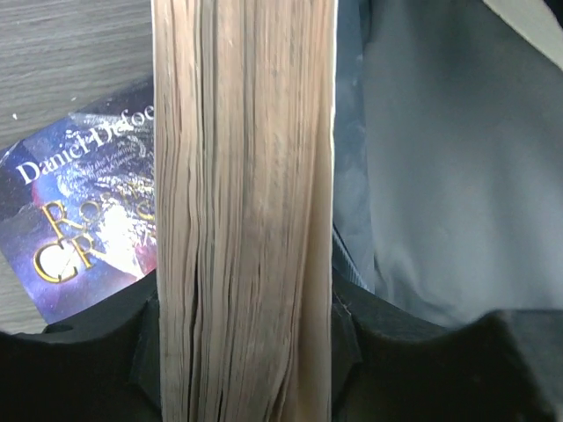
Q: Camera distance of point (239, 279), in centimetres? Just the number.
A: 8.2
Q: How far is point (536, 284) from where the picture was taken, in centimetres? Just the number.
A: 24.6
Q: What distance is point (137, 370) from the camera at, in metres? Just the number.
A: 0.069
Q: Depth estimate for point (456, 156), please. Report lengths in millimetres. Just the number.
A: 230
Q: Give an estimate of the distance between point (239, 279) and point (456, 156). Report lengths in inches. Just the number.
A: 7.5
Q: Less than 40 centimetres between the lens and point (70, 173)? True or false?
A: True
